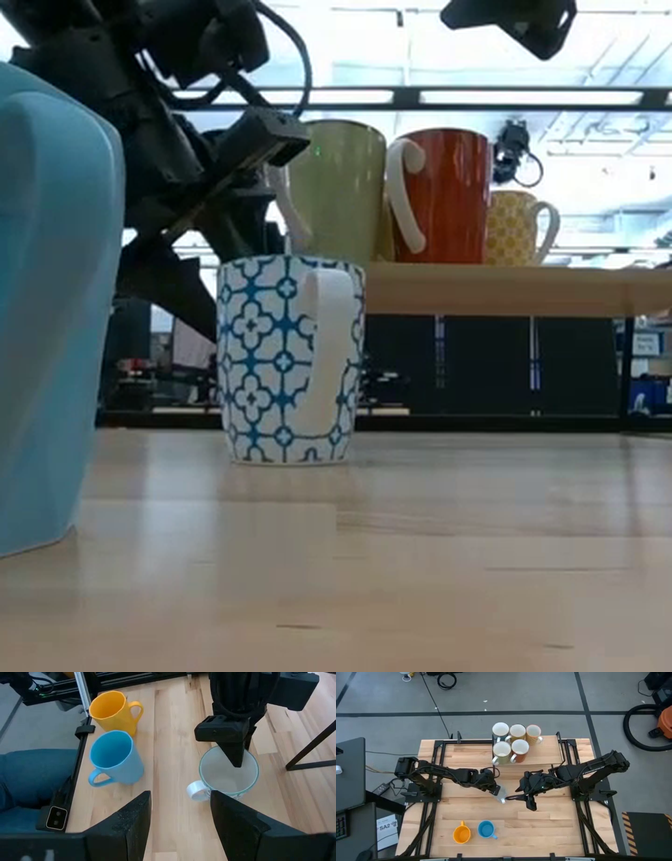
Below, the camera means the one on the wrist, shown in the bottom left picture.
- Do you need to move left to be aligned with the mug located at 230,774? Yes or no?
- no
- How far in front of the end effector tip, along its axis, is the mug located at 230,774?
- 17.4 cm
